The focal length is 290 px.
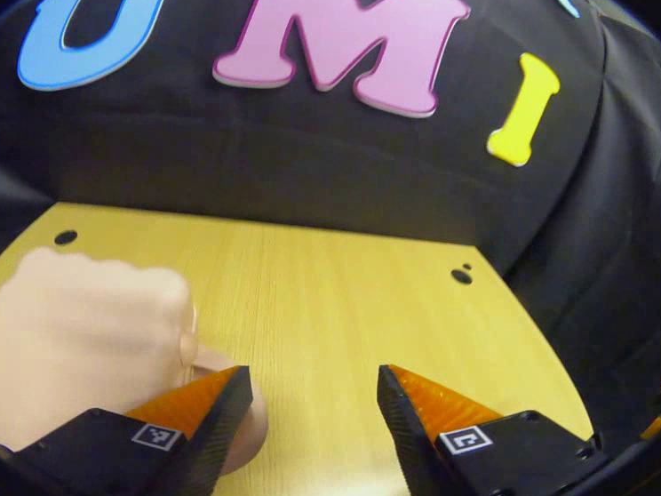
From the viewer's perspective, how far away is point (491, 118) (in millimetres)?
448

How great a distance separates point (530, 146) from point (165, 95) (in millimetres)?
730

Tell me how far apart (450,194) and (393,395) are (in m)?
0.55

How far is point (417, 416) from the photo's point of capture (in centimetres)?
8.6

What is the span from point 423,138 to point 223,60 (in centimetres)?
38.1

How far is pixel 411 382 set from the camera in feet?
0.38

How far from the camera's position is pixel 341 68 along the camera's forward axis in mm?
372

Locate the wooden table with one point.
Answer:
(328,292)

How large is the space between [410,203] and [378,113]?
0.23 meters

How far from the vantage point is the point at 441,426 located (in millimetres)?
76

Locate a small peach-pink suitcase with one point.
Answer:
(78,336)

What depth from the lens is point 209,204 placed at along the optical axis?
1.742 feet

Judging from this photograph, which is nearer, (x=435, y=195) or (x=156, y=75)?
(x=156, y=75)

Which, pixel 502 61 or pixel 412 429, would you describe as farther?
pixel 502 61

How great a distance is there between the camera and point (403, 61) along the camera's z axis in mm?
366

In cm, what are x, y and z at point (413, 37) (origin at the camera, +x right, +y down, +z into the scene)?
(13.8, -38.8, 33.1)

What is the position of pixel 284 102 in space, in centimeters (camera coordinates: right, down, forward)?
(-7.4, -26.9, 41.1)

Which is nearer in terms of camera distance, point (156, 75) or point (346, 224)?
point (156, 75)

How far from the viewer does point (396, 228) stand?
621 millimetres
